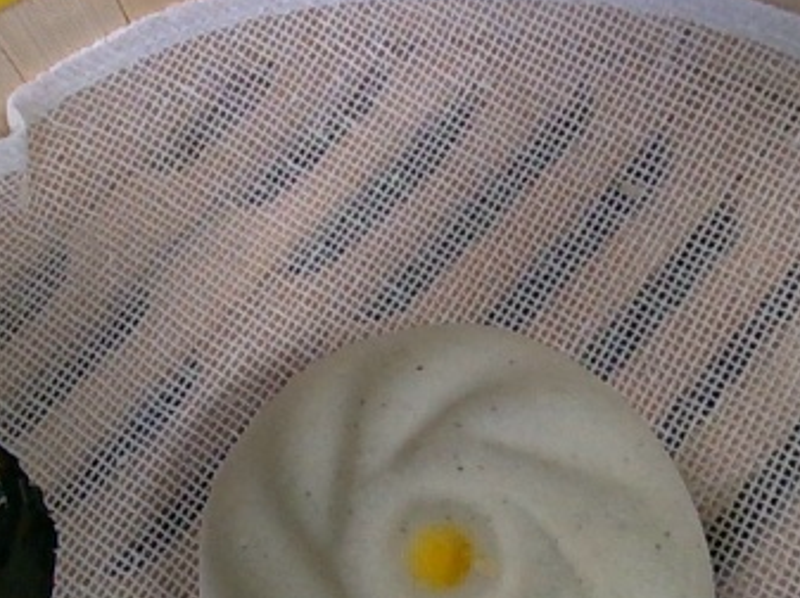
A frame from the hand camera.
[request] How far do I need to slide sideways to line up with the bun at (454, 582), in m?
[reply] right: 0.001
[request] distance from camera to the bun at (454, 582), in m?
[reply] 0.089
